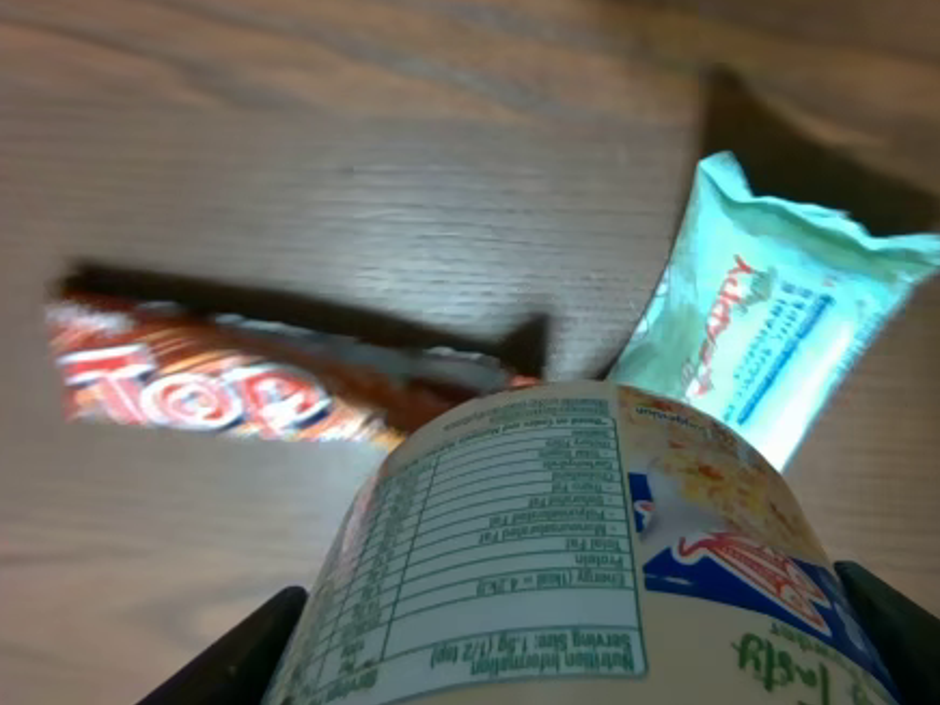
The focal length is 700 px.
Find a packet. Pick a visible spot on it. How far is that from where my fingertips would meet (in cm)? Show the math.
Where the fingertips would meet: pixel (553, 635), depth ≈ 9.5 cm
Packet: pixel (164, 367), depth ≈ 22.1 cm
Forward = object depth − fingertip depth = 22.1 − 9.5 = 12.6 cm
Right of the fingertips ≈ -12.3 cm
Down from the fingertips ≈ -3.8 cm
Straight-line distance = √(forward² + right² + down²) = √(12.6² + (-12.3)² + (-3.8)²) = 18.0 cm
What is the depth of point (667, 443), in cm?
8.7
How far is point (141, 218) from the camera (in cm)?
22.2
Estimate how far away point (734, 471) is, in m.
0.088
